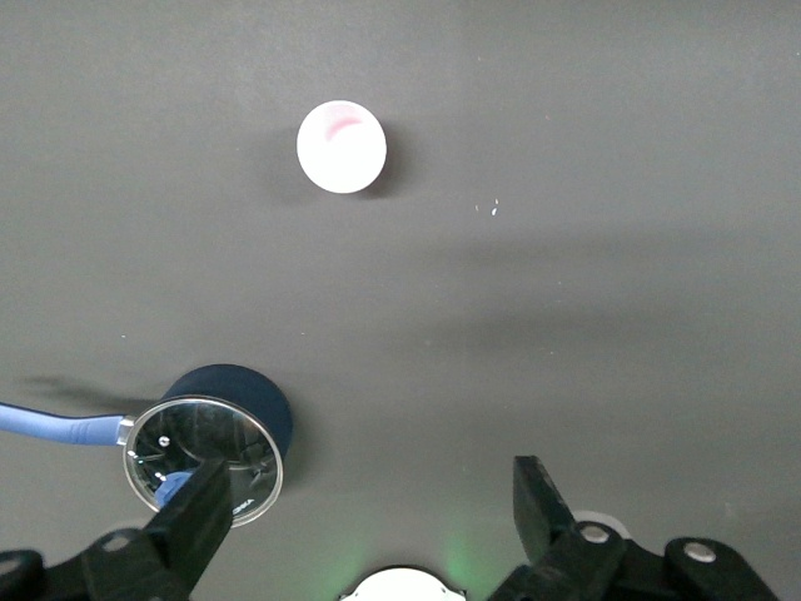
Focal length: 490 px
Along the gripper's own axes, the cup at (342, 147) is offset from the fingertips by 50 millimeters left, 187 millimeters up and 317 millimeters forward.
